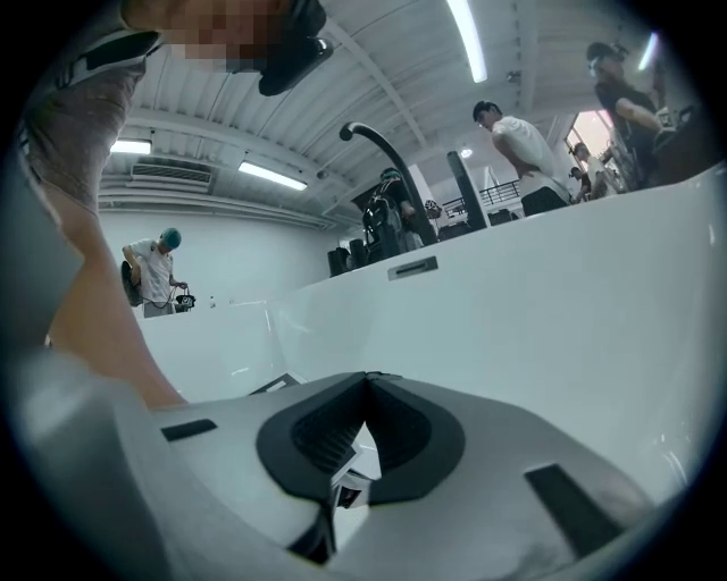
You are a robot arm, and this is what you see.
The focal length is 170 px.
Prompt: What depth would a depth sensor at the camera report for the surface at (x=498, y=240), in cm?
Response: 24.2

Prompt: Guess how far the surface at (x=452, y=243) is from the lens. In cm, please.
Response: 29.0

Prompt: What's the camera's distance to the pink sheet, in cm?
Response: no pink sheet in view

Prompt: Give the pixel coordinates of a dark curved faucet.
Response: (x=383, y=144)

Prompt: Would you say the tub at (x=523, y=295) or the surface at (x=264, y=202) is farther from the camera?
Response: surface at (x=264, y=202)

